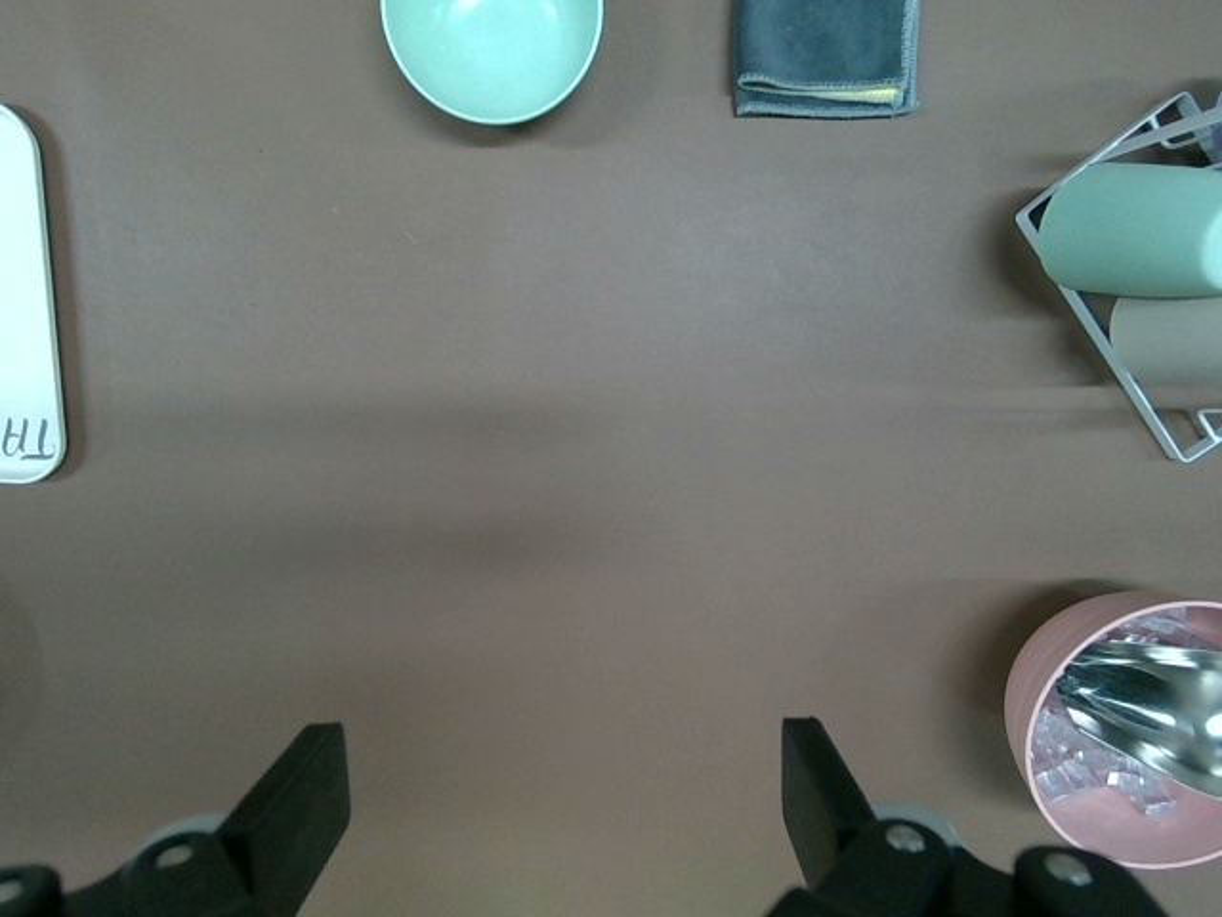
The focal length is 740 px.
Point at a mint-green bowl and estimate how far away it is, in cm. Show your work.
Location: (491, 56)
Edges: (396, 63), (592, 63)
Size in the image = 592 - 396 = 196 px
Real size ≈ 12.4 cm
Distance from the camera = focal length · real size / size in the image = 740 · 12.4 / 196 = 46.8 cm
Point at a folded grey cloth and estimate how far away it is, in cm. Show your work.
Location: (825, 56)
Edges: (732, 60), (917, 60)
Size in the image = 917 - 732 = 185 px
Real size ≈ 12.4 cm
Distance from the camera = focal length · real size / size in the image = 740 · 12.4 / 185 = 49.6 cm
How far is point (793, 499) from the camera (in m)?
0.557
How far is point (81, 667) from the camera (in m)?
0.581
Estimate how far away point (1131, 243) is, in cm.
41.7
